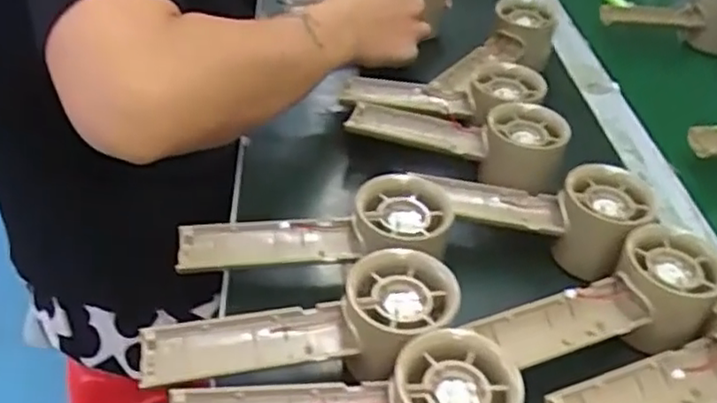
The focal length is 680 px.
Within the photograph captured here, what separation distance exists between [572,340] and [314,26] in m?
0.293

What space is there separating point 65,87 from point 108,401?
0.536 m

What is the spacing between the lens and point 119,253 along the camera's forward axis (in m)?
0.672

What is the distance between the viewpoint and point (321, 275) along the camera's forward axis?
0.432 m

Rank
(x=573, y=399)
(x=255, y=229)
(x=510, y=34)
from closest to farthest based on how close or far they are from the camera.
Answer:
(x=573, y=399) < (x=255, y=229) < (x=510, y=34)

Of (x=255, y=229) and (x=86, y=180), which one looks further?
(x=86, y=180)

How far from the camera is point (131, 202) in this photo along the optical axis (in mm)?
631

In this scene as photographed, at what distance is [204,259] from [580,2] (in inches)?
49.19

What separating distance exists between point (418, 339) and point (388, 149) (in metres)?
0.213

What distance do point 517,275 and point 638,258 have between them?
89 millimetres

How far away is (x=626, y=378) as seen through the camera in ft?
1.131

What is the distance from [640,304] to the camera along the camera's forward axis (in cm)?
37.8

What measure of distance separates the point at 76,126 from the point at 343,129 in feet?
0.617

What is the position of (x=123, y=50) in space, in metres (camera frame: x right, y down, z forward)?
(-0.126, -0.081, 0.367)

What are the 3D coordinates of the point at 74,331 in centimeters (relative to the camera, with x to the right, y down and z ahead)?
(-28.7, 13.2, 70.5)

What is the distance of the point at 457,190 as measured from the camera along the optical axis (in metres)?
0.454

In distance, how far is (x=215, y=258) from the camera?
0.392m

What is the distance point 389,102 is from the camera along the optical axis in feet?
1.741

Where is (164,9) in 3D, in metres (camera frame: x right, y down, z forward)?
(-0.111, -0.110, 0.391)

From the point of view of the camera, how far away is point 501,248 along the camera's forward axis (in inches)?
17.78

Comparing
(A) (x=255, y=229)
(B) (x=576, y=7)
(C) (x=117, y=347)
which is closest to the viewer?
(A) (x=255, y=229)

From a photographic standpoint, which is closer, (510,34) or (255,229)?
(255,229)

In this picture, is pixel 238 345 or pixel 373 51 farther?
pixel 373 51
